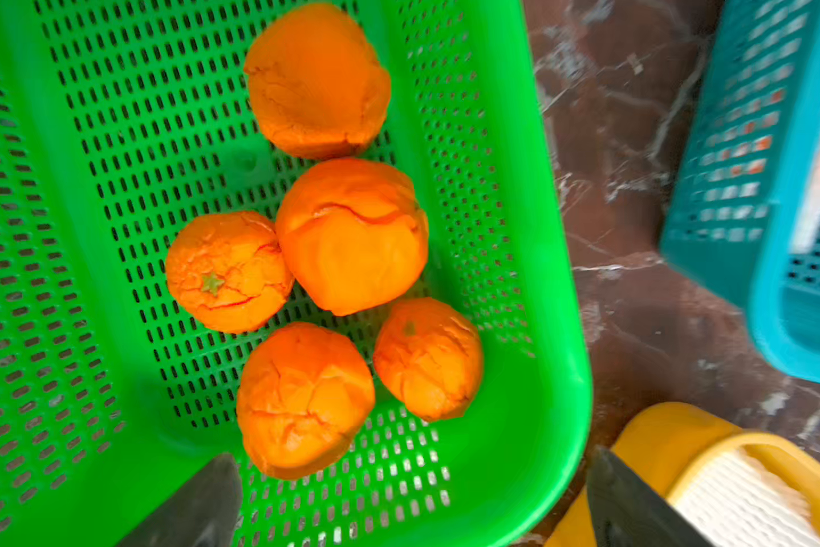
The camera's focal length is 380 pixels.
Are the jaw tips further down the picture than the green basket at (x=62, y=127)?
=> yes
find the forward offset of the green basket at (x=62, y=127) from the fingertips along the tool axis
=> 15.6 centimeters
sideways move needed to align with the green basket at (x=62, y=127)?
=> 19.2 centimeters to the left
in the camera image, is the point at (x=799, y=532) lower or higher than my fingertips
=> lower
